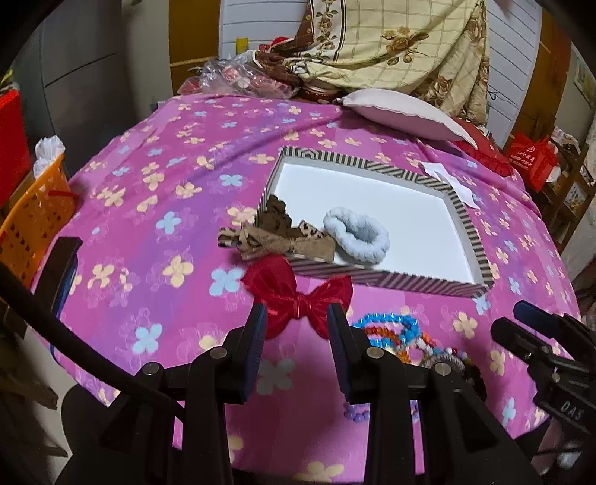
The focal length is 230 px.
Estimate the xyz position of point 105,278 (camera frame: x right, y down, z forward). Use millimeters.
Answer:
(-255, 37, 221)

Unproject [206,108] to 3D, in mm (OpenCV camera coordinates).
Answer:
(-286, -442, 570)

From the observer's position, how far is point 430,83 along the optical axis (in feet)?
2.31

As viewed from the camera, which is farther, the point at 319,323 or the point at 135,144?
the point at 135,144

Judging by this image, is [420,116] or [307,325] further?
[420,116]

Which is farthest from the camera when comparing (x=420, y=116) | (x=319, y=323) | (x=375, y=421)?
(x=420, y=116)

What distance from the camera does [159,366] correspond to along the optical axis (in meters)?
0.07

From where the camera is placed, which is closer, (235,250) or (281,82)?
(235,250)

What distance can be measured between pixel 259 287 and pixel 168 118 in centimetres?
62.8

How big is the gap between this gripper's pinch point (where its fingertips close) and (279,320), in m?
0.09

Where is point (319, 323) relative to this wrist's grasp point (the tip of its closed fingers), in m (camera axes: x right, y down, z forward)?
(0.021, 0.035, 0.082)

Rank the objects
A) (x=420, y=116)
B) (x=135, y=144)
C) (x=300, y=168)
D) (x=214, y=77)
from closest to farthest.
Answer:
(x=300, y=168)
(x=135, y=144)
(x=420, y=116)
(x=214, y=77)

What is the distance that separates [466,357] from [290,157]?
409 millimetres

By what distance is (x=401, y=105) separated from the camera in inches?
18.94

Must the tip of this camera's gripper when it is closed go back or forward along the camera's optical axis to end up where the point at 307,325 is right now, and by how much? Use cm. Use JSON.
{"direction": "forward", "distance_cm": 9.3}

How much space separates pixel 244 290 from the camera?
241mm

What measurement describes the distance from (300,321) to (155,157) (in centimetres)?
45.2

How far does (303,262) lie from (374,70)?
3.230 ft

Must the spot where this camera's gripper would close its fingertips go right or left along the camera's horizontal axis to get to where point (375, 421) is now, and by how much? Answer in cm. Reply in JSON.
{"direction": "right", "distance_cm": 2.2}

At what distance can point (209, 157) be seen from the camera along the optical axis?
371 mm

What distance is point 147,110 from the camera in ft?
3.75

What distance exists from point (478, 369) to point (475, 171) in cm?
57.1

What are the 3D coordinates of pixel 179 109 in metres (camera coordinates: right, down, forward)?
(-0.363, -0.430, 0.536)

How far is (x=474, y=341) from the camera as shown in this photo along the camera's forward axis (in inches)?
8.52

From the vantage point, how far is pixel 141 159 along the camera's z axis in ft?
1.29

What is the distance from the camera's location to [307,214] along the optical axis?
31.7cm

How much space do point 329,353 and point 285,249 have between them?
4.44 inches
